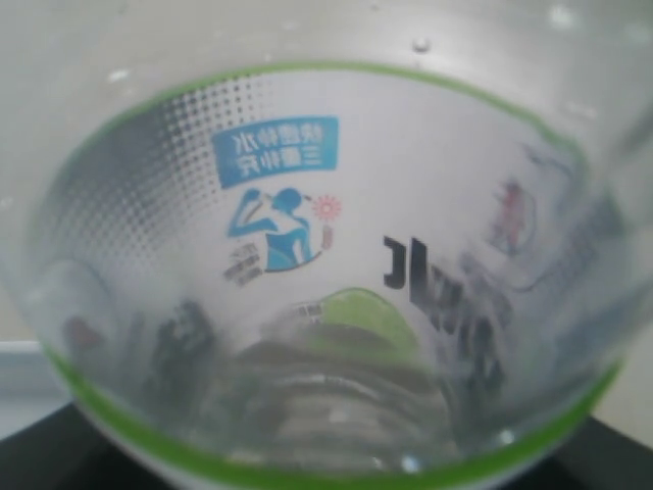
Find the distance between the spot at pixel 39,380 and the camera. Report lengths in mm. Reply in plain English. The camera sees the spot at pixel 39,380 at a depth of 180 millimetres.
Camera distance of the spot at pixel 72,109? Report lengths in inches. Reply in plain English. The distance from the camera to the spot at pixel 72,109 is 13.2 inches.
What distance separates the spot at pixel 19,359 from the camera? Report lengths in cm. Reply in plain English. From where the picture was taken, the spot at pixel 19,359 is about 18.4 centimetres away.
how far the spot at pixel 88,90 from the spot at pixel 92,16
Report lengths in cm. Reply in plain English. From the spot at pixel 88,90 to the spot at pixel 92,16 it is 14.1 centimetres.
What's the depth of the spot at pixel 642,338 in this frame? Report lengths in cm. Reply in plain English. The spot at pixel 642,338 lies at roughly 20.5 centimetres from the camera.
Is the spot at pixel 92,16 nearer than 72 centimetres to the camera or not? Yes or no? yes
